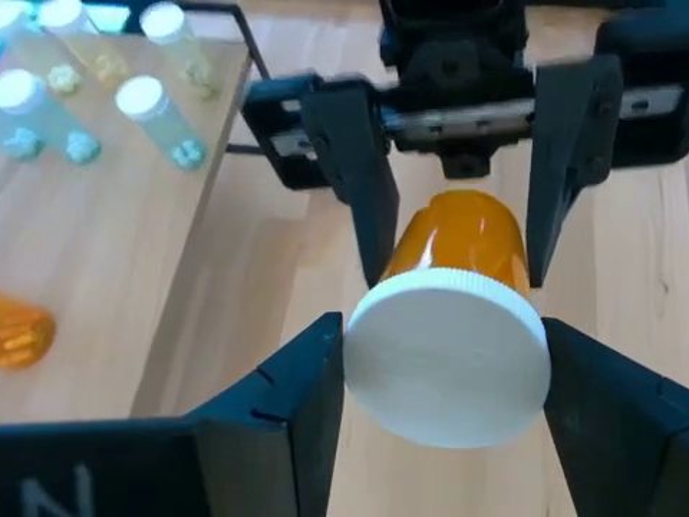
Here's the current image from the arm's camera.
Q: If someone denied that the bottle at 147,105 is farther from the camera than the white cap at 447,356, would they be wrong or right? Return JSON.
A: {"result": "wrong"}
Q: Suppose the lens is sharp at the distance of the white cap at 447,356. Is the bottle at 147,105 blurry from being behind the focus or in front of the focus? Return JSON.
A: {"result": "behind the focus"}
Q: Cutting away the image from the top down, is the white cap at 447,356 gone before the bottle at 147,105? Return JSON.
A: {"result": "no"}
